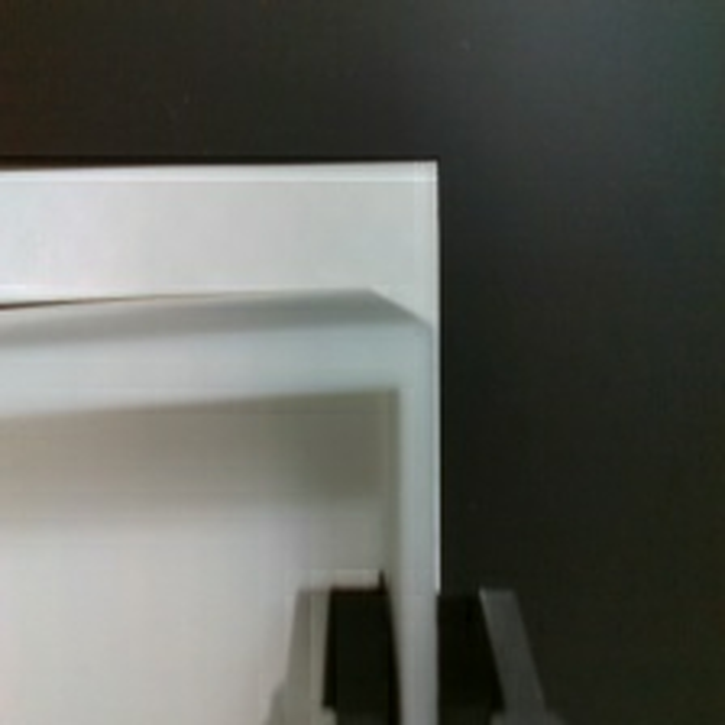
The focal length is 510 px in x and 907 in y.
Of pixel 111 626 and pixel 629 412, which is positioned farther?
pixel 629 412

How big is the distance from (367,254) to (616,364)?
101 millimetres

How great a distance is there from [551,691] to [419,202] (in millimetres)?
120

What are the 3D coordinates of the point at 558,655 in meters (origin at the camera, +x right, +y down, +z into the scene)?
(0.072, 0.063, 0.194)

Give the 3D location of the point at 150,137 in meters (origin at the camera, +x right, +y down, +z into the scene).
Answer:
(-0.071, -0.041, 0.169)

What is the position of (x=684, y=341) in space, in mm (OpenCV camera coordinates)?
(117, -3, 190)

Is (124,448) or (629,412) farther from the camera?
(629,412)

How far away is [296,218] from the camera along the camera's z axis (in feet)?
0.483

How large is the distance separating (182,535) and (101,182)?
0.250 feet

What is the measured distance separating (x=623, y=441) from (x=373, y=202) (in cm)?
11.0

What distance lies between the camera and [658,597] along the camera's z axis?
0.196 meters

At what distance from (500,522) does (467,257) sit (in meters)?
0.056

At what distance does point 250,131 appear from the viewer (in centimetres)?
17.1

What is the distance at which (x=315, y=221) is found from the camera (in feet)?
0.485

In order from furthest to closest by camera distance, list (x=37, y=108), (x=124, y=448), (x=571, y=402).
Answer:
1. (x=571, y=402)
2. (x=37, y=108)
3. (x=124, y=448)

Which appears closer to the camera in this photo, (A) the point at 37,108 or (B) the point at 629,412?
(A) the point at 37,108

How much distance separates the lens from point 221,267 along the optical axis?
14.6cm

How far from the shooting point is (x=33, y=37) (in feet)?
0.537

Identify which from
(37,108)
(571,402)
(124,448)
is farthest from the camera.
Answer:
(571,402)

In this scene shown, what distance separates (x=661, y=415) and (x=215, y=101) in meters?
0.172

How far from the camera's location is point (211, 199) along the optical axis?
14.5 centimetres

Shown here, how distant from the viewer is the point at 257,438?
96 mm

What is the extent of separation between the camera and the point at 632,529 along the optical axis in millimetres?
193
